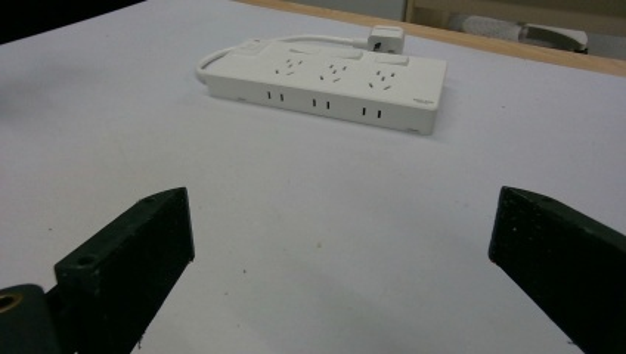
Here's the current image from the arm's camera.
pixel (530, 124) distance to camera = 25.7 centimetres.
power strip position in the image = (328, 84)
pixel (25, 42) ↔ pixel (362, 282) distance = 58.5 centimetres.
